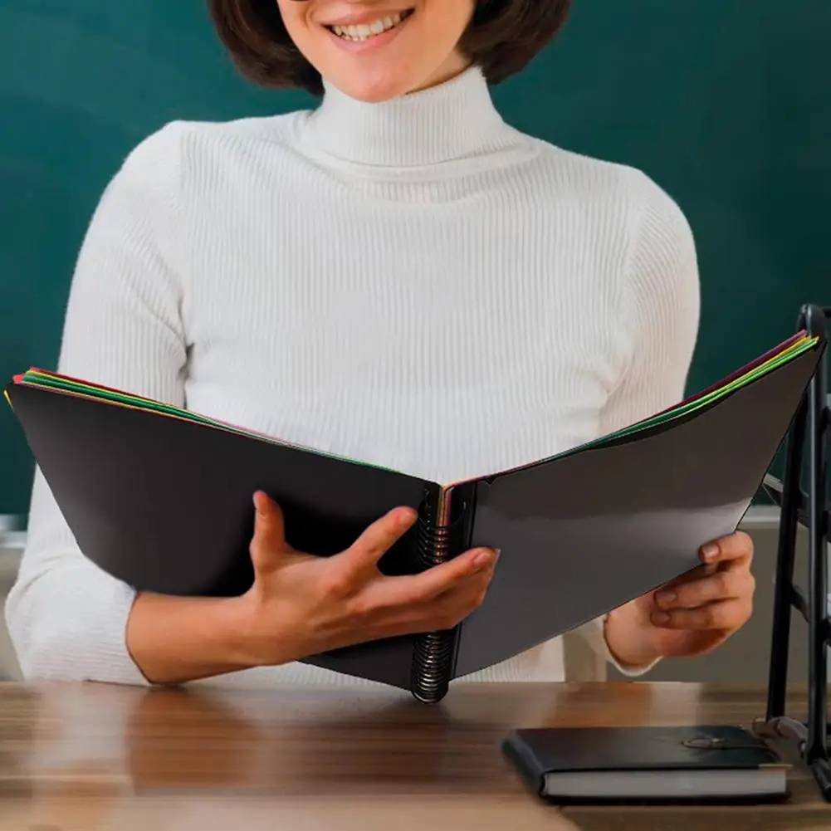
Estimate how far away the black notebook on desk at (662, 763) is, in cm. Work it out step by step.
Edges: (514, 767), (784, 763)
Real size ≈ 14.7 cm
Apparent size = sqrt((784 - 514)^2 + (767 - 763)^2) = 270 px
Focal length ≈ 2900 px
Depth = focal length * real size / apparent size = 2900 * 14.7 / 270 = 157.9 cm
